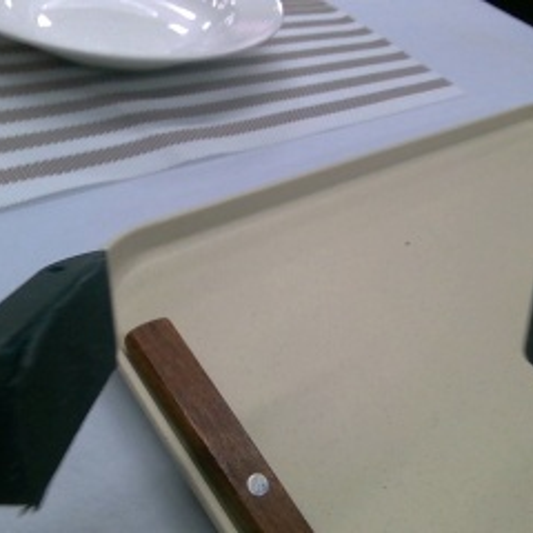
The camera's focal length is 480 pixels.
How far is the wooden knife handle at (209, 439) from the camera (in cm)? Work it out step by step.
Physical span ≈ 1.6 cm
Endpoints: (190, 453), (237, 420)
Span in pixels = √((237 − 190)² + (453 − 420)²) = 57 px
Distance from the camera = focal length × physical span / span in pixels = 480 × 1.6 / 57 = 13.5 cm
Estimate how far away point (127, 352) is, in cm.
14.9
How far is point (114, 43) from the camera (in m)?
0.293
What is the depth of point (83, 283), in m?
0.082
